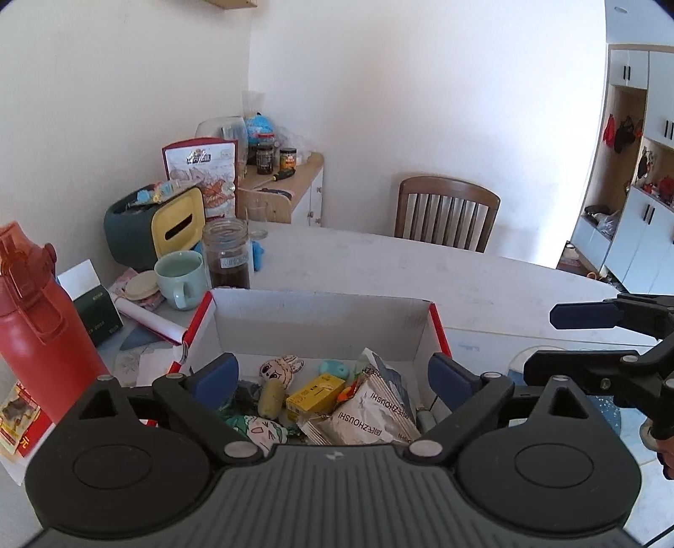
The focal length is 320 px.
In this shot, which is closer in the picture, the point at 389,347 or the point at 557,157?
the point at 389,347

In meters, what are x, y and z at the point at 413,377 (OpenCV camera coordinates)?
(0.108, 0.131, 0.404)

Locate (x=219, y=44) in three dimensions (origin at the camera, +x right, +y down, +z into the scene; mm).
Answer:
(-388, -802, 799)

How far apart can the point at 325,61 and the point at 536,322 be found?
1.174 meters

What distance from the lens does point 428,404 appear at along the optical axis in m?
0.342

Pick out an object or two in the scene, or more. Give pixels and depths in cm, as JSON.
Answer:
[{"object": "cardboard box", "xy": [320, 325], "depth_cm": 39.4}, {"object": "pale table", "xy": [421, 270], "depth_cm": 64.0}]

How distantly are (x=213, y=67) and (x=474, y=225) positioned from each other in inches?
47.53

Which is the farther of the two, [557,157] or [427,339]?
[557,157]

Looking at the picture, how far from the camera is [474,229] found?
1288 millimetres

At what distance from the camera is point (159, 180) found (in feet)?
2.326

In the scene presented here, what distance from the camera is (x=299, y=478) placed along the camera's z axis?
0.051 m

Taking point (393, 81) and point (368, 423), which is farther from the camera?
point (393, 81)

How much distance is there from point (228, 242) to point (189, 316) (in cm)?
19.9

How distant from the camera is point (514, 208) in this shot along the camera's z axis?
1279mm

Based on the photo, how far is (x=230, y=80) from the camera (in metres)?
0.957

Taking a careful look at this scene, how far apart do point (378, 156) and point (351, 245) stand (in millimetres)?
713

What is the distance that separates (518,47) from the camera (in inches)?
34.17

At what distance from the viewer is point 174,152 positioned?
0.585 m
